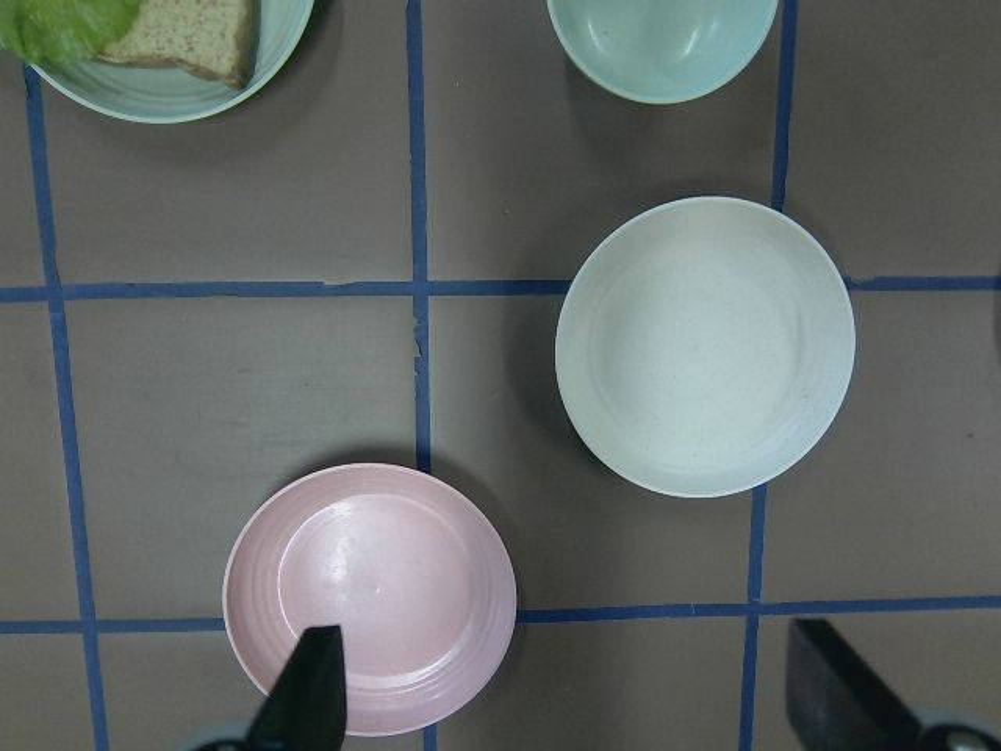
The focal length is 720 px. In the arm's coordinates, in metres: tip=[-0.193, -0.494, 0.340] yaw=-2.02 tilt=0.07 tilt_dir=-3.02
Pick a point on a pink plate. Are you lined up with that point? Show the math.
Pink plate: pixel (371, 598)
Where the gripper would land: (504, 378)
Error right in the image ≈ -0.100 m
Error up in the image ≈ -0.164 m
Image right, in the arm's axes = (cos(yaw), sin(yaw)) = (cos(-2.02), sin(-2.02)) = (-0.434, -0.901)
Image up, in the arm's axes = (-sin(yaw), cos(yaw)) = (0.901, -0.434)
Move = error right × image right + error up × image up = -0.100 × (-0.434, -0.901) + (-0.164) × (0.901, -0.434) = (-0.104, 0.161) m
Goal = tip + move = (-0.193, -0.494) + (-0.104, 0.161) = (-0.297, -0.333) m
Length of the move = √((-0.104)² + 0.161²) = 0.192 m
Lined up (within 0.02 m)? 0.192 ≥ 0.02, so no
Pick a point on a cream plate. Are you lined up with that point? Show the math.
Cream plate: pixel (704, 346)
Where the gripper would land: (504, 378)
Error right in the image ≈ 0.139 m
Error up in the image ≈ 0.022 m
Image right, in the arm's axes = (cos(yaw), sin(yaw)) = (cos(-2.02), sin(-2.02)) = (-0.434, -0.901)
Image up, in the arm's axes = (-sin(yaw), cos(yaw)) = (0.901, -0.434)
Move = error right × image right + error up × image up = 0.139 × (-0.434, -0.901) + 0.022 × (0.901, -0.434) = (-0.041, -0.135) m
Goal = tip + move = (-0.193, -0.494) + (-0.041, -0.135) = (-0.234, -0.629) m
Length of the move = √((-0.041)² + (-0.135)²) = 0.141 m
Lined up (within 0.02 m)? 0.141 ≥ 0.02, so no
